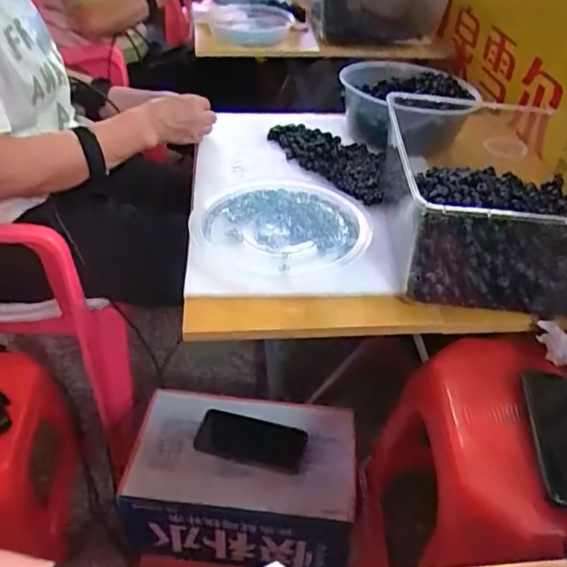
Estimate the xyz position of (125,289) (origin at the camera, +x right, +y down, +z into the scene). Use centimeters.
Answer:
(-25.1, 1.0, 93.1)

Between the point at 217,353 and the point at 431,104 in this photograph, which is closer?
the point at 431,104

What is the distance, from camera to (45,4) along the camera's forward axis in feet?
4.472

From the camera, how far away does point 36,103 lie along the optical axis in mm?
832

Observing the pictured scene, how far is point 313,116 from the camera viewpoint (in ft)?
3.513

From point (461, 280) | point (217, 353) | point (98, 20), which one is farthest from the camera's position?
point (98, 20)

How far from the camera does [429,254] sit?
2.264ft

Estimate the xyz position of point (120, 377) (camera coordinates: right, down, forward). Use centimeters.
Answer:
(-26.1, 15.1, 93.9)

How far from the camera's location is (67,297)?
0.858m

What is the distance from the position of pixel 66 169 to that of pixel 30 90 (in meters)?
0.140

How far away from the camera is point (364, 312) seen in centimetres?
68.8

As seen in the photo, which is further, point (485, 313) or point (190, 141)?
point (190, 141)

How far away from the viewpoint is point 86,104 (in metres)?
1.041

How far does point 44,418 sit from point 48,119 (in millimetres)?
489

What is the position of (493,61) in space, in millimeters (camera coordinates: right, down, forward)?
(413, -437, 1154)

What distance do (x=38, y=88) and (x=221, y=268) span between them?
1.258 feet

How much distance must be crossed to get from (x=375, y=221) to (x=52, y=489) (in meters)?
0.720

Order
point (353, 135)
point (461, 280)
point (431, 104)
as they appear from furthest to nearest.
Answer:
point (353, 135) → point (431, 104) → point (461, 280)

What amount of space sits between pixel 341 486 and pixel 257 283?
1.029 ft

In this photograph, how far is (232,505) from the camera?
0.818 metres

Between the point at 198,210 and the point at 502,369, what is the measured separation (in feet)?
1.407

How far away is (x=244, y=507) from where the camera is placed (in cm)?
81.5

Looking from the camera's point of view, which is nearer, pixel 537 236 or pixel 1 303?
pixel 537 236
